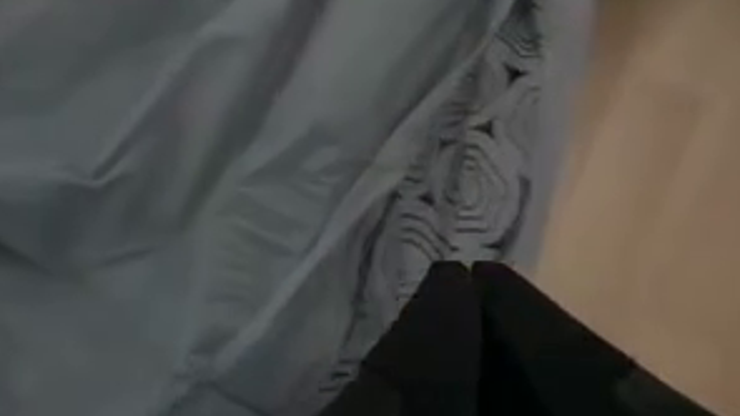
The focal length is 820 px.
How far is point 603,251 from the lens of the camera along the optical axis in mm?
371

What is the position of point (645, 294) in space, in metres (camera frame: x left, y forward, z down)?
(-0.125, 0.365, 0.039)

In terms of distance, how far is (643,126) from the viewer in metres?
0.394

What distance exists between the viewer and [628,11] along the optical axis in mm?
417

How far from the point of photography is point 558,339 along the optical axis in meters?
0.081

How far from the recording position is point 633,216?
0.378 meters

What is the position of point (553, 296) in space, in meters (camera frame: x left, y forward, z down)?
(-0.082, 0.363, 0.039)

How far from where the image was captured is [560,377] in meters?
0.073

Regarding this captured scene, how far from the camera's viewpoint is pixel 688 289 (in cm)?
36.7

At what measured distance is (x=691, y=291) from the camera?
1.203 ft

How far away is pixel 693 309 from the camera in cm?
36.4
